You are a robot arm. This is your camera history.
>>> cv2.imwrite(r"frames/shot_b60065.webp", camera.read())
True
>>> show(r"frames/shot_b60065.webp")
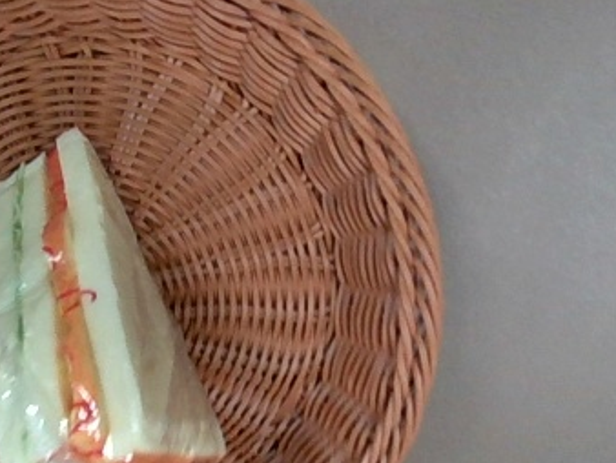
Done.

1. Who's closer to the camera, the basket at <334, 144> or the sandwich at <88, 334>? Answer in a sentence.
Looking at the basket at <334, 144> and the sandwich at <88, 334>, what sits nearer the lens is the sandwich.
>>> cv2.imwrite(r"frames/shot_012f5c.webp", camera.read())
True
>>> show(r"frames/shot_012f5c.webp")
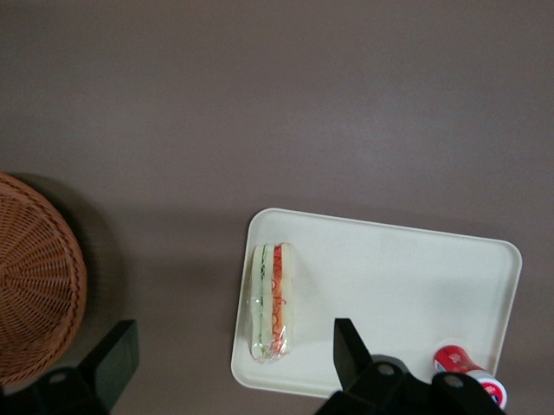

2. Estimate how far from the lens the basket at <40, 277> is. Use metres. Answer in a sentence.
The photo places the basket at <40, 277> at a depth of 0.464 m.
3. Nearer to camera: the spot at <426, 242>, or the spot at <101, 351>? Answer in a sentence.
Checking the spot at <426, 242> against the spot at <101, 351>, the one with less depth is the spot at <101, 351>.
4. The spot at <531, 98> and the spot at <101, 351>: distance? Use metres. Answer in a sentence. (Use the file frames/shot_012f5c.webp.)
Going straight from the spot at <531, 98> to the spot at <101, 351> covers 0.547 m.
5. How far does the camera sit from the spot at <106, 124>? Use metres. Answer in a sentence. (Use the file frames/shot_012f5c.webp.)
From where the picture was taken, the spot at <106, 124> is about 0.452 m away.
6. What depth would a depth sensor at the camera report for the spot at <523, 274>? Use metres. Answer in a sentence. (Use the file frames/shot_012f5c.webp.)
The scene depth at the spot at <523, 274> is 0.469 m.
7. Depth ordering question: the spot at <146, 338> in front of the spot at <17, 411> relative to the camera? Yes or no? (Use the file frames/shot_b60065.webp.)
no
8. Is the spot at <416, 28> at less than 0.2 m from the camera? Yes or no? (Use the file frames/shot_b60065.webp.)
no
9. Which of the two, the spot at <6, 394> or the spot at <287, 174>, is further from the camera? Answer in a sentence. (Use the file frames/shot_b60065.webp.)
Comparing the spot at <6, 394> with the spot at <287, 174>, the object at greater depth is the spot at <287, 174>.
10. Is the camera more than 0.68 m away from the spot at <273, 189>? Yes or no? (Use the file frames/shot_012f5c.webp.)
no
